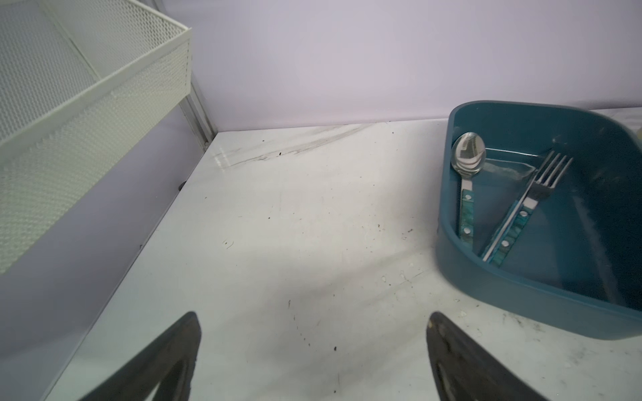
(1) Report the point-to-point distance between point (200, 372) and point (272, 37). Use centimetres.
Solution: 42.9 centimeters
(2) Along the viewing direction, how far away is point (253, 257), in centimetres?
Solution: 26.2 centimeters
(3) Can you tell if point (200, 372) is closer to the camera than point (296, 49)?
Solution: Yes
